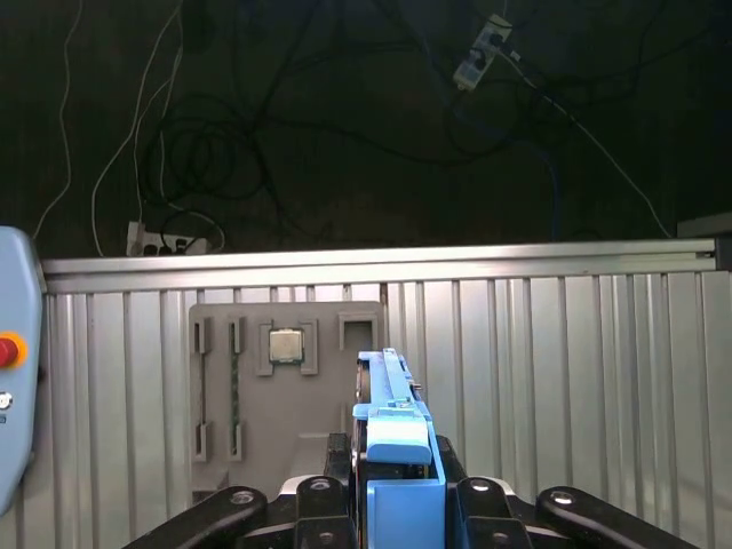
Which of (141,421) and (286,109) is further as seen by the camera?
(286,109)

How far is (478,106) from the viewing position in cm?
136.6

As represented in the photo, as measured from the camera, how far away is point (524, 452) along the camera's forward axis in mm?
502

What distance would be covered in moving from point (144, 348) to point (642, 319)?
55.6 centimetres

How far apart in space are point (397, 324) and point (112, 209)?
1.163 meters

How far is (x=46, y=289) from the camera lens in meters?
0.472

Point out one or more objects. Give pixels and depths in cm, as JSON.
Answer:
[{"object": "disk", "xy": [389, 394], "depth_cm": 16.6}, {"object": "grey tray", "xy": [286, 400], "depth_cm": 48.2}]

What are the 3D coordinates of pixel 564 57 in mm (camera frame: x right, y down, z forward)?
(609, -684, 1374)

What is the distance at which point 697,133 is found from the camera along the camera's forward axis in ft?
4.563

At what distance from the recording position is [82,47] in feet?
4.381

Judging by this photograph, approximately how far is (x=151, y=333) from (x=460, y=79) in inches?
47.81

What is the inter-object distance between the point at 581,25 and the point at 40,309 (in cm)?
158.0

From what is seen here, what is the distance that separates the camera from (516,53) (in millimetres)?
1367

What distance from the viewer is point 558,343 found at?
506 mm

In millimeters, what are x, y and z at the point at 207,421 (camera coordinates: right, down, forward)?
(-167, 148, 474)

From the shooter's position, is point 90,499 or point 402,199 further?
point 402,199

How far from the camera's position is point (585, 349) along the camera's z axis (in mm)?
507

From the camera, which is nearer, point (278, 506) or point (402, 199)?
point (278, 506)
